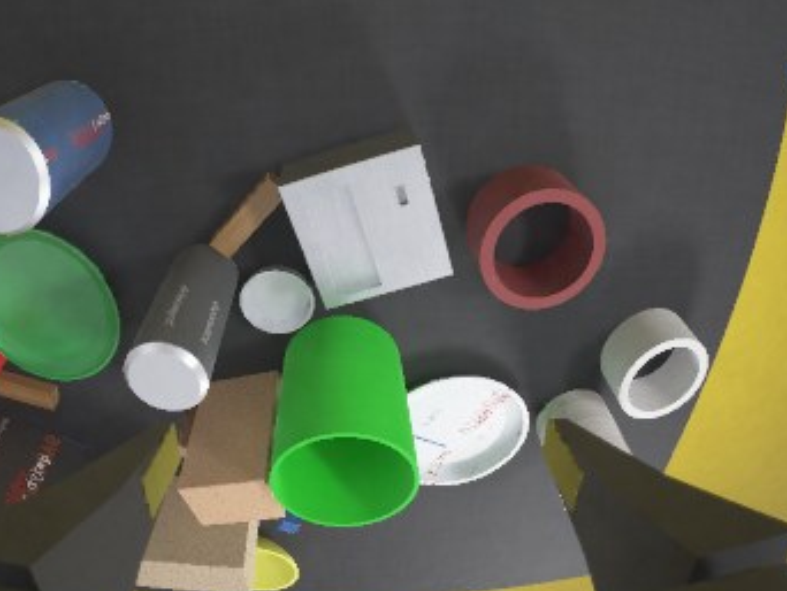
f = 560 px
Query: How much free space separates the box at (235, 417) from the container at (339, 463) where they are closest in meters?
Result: 0.005
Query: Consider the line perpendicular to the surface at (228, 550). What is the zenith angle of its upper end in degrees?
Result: 90
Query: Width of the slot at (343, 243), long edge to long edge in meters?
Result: 0.032
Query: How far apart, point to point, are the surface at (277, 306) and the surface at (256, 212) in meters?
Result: 0.089
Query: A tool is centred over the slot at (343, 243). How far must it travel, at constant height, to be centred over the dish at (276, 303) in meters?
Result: 0.083
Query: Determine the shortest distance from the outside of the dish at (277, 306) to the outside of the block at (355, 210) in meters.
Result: 0.012
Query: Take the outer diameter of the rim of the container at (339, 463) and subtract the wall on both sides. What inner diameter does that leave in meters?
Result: 0.096
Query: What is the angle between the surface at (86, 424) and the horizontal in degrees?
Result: 0
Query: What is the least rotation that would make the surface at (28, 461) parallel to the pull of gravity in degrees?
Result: 0
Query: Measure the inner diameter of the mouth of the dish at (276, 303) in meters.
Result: 0.052
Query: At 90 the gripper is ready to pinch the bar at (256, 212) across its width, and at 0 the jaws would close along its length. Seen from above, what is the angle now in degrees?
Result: 46
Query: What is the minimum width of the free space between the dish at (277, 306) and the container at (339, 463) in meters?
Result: 0.009
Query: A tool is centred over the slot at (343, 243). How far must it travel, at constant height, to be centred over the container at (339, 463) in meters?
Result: 0.138
